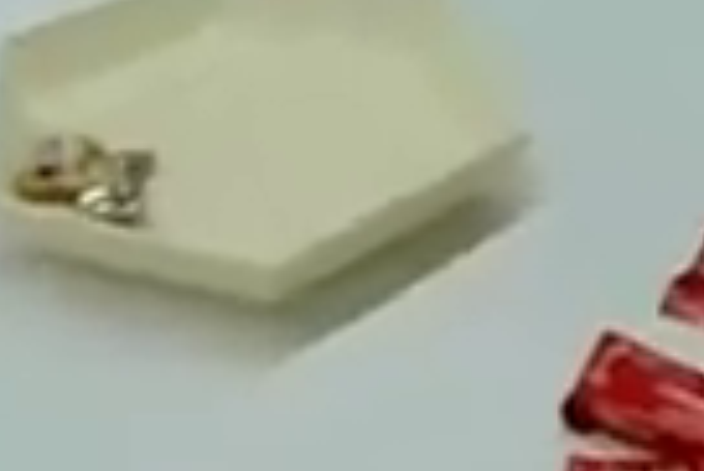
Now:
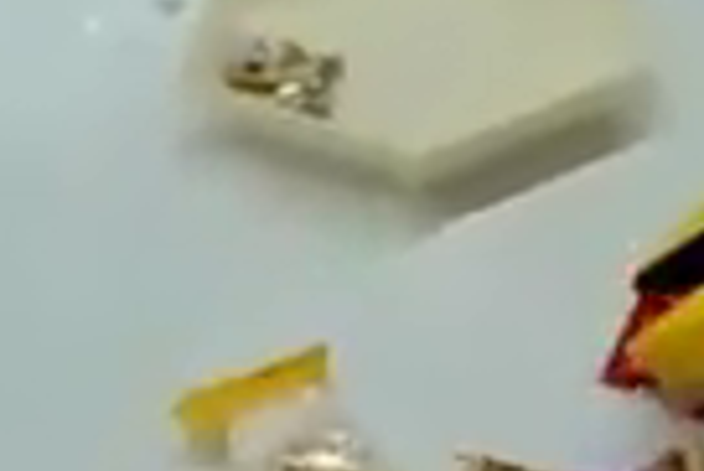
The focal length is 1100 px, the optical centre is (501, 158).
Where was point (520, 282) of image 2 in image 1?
[409, 415]
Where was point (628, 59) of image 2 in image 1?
[500, 129]
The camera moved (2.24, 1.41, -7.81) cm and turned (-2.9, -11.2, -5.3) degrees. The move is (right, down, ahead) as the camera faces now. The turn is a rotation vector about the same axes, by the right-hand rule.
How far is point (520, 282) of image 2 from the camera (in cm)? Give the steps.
Match in image 1: (409, 415)
Lens distortion: small
With the camera's turn undone = (409, 415) rotated by (2.9, 11.2, 5.3) degrees = (604, 357)
Parallax in x = 604 - 520 = 84 px
Pixels from centre = 604 - 501 = 103 px
Depth = (focal length × move right - pixels from centre × move ahead) / parallax = (1100 × 2.24 - 103 × (-7.81)) / 84 = (2464 - (-804.43)) / 84 = 3268.43 / 84 = 38.9 cm
